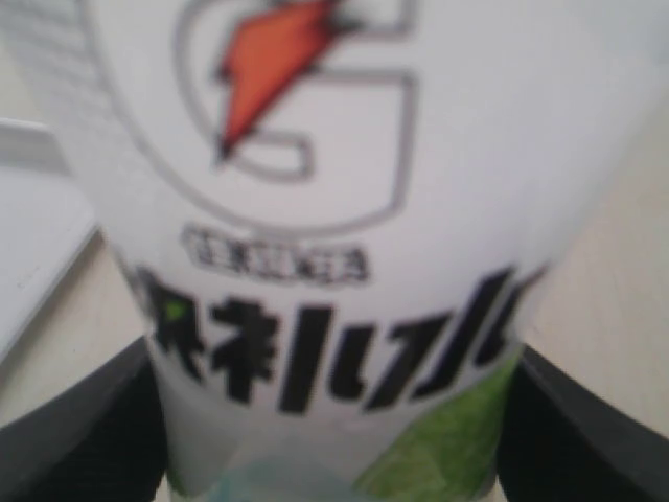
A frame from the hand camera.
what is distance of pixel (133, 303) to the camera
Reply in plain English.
Close to 171 mm.
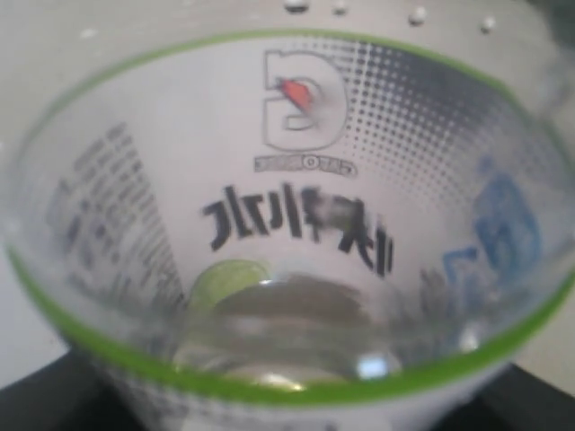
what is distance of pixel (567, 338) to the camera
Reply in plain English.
Close to 190 mm.
